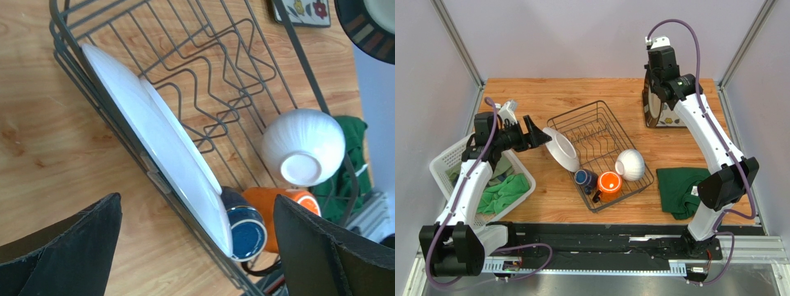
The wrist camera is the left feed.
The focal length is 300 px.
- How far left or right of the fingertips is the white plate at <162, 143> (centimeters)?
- left by 1.9 centimeters
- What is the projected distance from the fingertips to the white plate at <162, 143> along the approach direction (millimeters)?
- 30 millimeters
